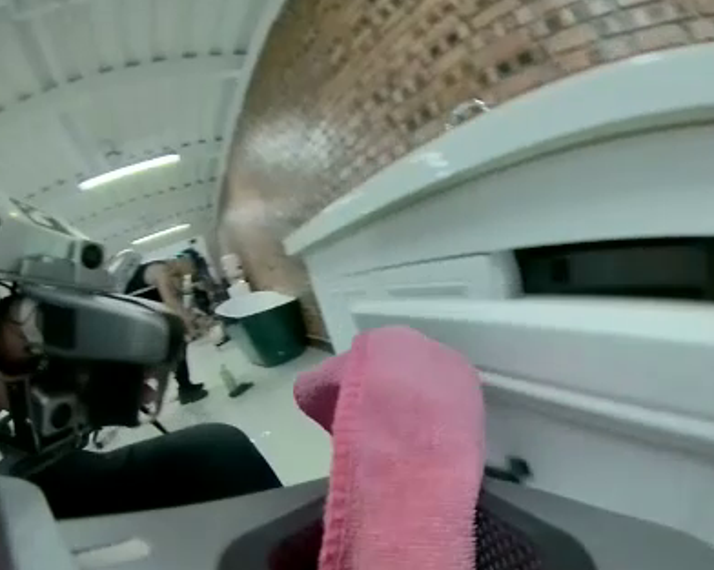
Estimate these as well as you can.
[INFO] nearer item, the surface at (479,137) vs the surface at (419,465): surface at (419,465)
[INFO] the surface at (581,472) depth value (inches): 3.4
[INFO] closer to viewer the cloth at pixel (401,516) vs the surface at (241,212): cloth at pixel (401,516)
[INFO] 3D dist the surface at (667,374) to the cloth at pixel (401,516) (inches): 4.0
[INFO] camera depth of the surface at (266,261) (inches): 126.1
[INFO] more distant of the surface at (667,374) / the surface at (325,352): surface at (325,352)
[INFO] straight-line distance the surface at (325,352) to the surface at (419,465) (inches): 97.7
